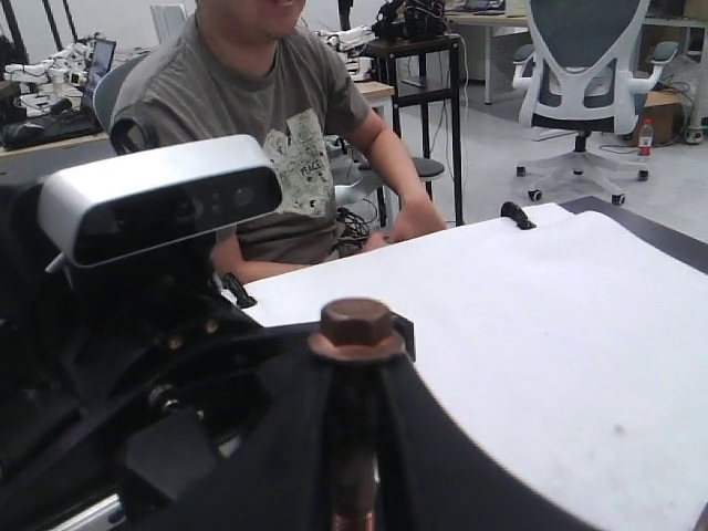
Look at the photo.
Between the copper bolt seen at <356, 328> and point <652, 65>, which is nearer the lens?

the copper bolt seen at <356, 328>

